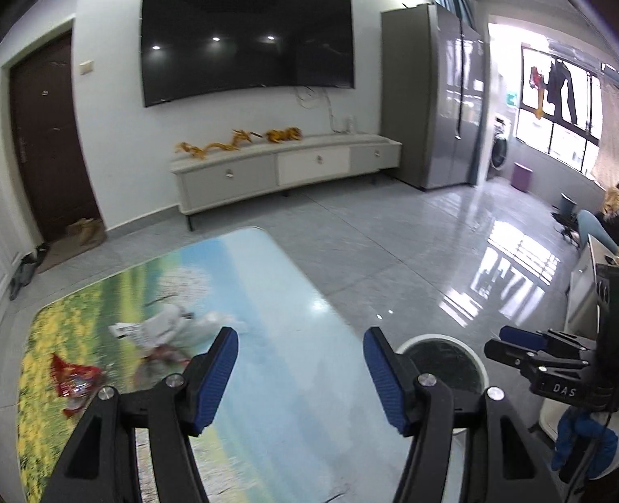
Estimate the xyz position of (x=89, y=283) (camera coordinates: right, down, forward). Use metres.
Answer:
(-1.278, 0.163, 1.025)

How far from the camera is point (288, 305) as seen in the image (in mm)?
340

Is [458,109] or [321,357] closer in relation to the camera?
[321,357]

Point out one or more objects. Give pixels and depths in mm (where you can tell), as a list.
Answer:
- grey fridge (435, 97): 1507 mm
- low TV cabinet (284, 170): 1582 mm
- long counter (590, 268)
- landscape-print table (264, 398): 228 mm
- dark door (48, 142)
- white-rimmed trash bin (445, 360): 517 mm

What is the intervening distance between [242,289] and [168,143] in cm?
147.4

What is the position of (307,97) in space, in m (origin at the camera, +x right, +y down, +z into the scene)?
(-0.008, -1.174, 1.652)

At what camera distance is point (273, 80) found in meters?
1.406

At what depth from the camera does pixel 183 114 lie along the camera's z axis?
128.3cm

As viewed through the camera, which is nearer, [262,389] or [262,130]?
[262,389]

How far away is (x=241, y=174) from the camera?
4.692 feet

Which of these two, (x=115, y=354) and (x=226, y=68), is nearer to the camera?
(x=115, y=354)

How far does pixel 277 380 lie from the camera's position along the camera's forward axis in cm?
24.8

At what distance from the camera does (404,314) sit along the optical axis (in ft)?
2.999

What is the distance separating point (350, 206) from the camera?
1689 millimetres

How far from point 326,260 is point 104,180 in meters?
1.522

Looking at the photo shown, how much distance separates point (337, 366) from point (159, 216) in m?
1.721

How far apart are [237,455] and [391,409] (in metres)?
0.198

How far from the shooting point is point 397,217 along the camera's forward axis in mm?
1582
